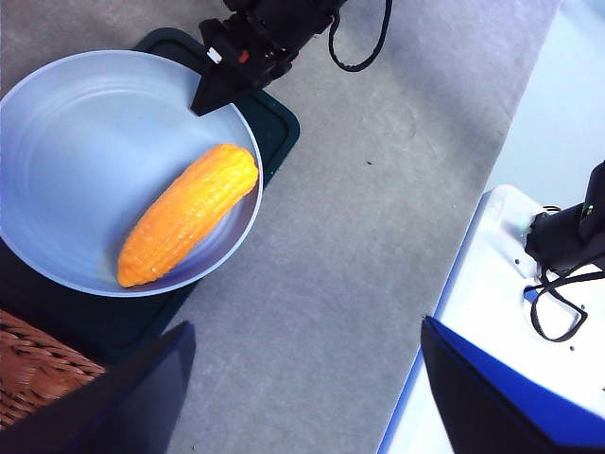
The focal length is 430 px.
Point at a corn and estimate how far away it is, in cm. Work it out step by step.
Location: (185, 213)
Endpoints: (118, 281), (246, 150)
Span in pixels = sqrt((246 - 118)^2 + (281 - 150)^2) = 183 px
Real span ≈ 13.9 cm
Depth = focal length * real span / span in pixels = 430 * 13.9 / 183 = 32.7 cm
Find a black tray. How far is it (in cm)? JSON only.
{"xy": [101, 326], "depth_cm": 32.3}
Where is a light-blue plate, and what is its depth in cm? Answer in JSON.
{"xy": [99, 132], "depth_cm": 35.6}
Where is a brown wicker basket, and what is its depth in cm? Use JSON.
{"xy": [41, 369], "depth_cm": 26.6}
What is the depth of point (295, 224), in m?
0.402
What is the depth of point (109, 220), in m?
0.340
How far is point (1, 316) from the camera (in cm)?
25.7
